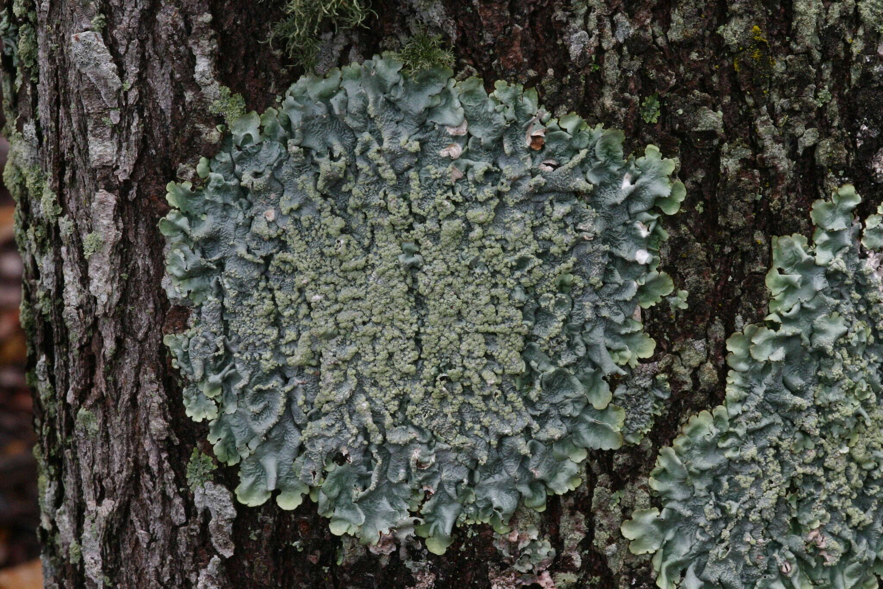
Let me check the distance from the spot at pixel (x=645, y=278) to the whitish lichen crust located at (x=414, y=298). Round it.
6 centimeters
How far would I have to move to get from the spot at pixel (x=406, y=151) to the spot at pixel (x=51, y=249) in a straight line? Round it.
10 centimeters
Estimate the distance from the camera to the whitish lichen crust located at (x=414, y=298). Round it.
23 centimeters
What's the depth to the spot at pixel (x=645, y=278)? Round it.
23 centimeters
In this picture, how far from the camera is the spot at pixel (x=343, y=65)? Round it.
23 centimeters
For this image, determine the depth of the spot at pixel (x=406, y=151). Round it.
22 centimeters
